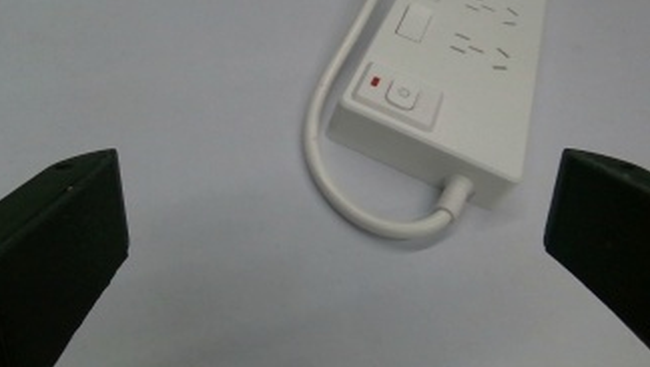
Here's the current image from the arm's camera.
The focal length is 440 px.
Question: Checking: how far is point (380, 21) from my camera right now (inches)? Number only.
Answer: 10.5

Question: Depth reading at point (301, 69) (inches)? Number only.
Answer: 9.2

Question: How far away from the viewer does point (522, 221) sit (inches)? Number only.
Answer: 8.2

